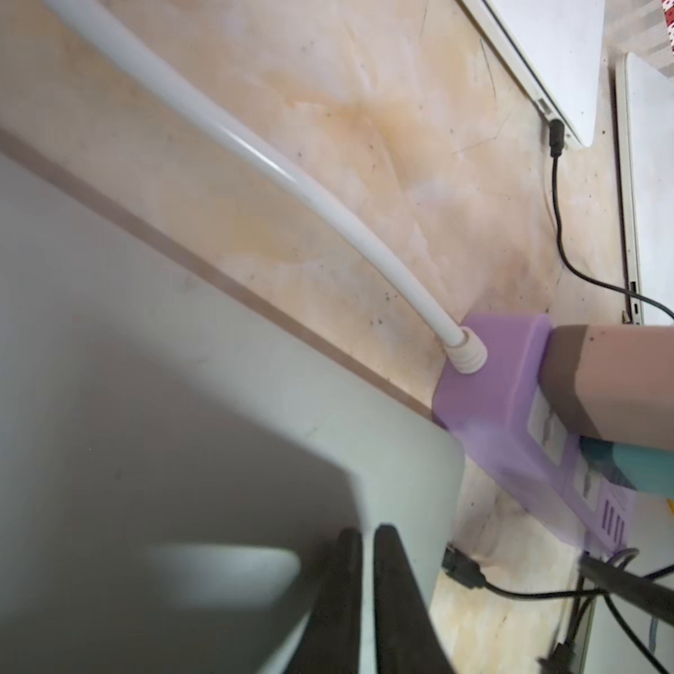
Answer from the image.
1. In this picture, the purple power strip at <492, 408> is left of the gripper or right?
Right.
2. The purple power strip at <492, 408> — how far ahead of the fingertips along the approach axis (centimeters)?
4.1 centimeters.
